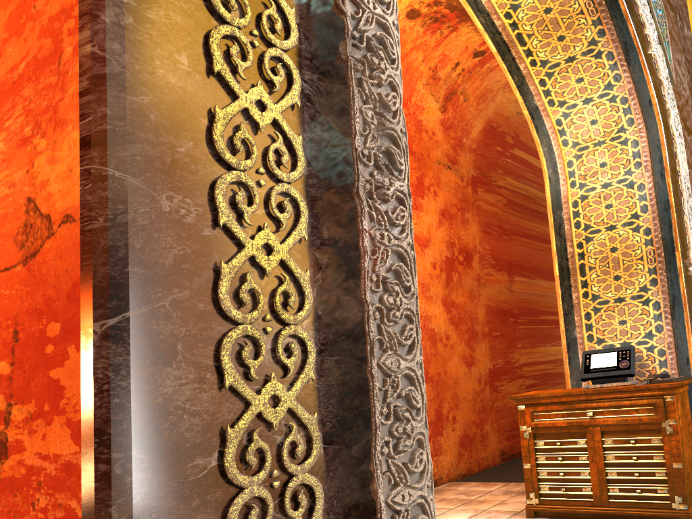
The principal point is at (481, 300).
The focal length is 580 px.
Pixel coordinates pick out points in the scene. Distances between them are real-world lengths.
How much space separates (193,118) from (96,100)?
18 cm

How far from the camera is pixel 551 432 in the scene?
4834 millimetres

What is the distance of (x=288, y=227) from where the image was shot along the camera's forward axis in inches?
54.6

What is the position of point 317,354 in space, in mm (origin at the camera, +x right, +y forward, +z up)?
(-406, 1407, -131)

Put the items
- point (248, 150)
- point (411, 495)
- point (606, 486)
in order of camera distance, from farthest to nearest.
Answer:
point (606, 486)
point (411, 495)
point (248, 150)

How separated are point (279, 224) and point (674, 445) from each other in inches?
146

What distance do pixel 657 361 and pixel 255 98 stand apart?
162 inches

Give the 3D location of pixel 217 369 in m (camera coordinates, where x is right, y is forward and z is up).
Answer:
(-0.55, 1.18, -0.14)

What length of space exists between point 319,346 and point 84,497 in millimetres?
556

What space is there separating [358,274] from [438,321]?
222 inches

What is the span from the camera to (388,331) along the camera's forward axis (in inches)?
57.9

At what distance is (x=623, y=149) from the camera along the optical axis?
199 inches

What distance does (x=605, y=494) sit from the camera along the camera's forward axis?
4.55m

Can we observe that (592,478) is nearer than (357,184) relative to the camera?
No

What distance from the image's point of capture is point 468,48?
23.2 feet

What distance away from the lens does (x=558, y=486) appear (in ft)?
15.7

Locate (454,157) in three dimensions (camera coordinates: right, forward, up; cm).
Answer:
(-46, 799, 198)

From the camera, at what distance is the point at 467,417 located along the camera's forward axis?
24.3 feet

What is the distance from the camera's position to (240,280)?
1256 mm

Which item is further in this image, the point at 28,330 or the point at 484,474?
the point at 484,474

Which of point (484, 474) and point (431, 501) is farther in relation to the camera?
point (484, 474)

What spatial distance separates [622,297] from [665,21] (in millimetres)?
2736

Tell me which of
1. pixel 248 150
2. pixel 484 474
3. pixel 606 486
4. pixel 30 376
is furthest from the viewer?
pixel 484 474
